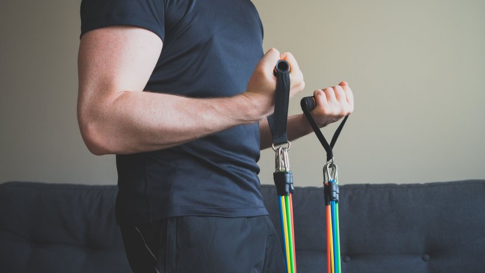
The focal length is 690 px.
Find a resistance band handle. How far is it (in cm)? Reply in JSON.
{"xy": [280, 103], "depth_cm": 117.9}
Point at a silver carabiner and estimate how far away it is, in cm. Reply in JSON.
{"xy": [282, 159], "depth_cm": 120.3}
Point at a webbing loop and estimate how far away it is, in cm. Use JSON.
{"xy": [327, 147], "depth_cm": 124.8}
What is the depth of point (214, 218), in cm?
125.2
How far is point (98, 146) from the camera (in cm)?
117.6
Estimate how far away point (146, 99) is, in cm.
116.7
